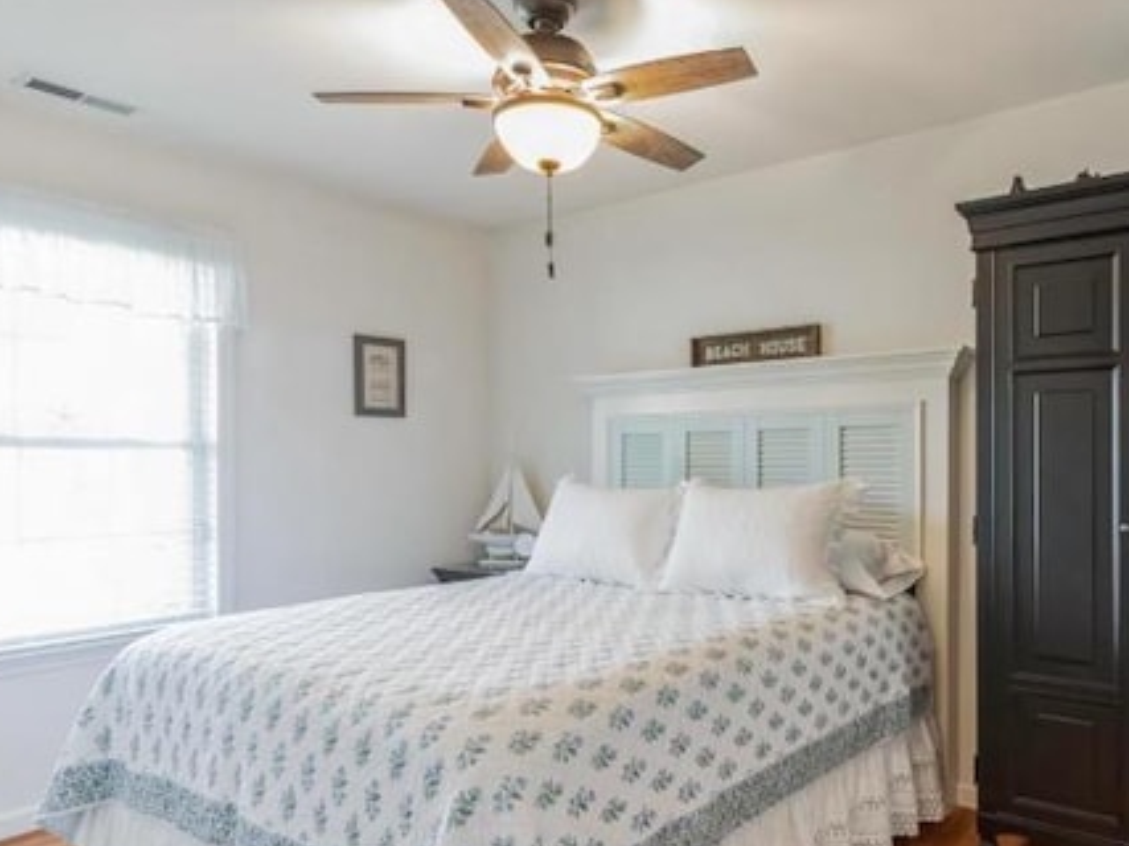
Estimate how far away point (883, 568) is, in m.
3.111
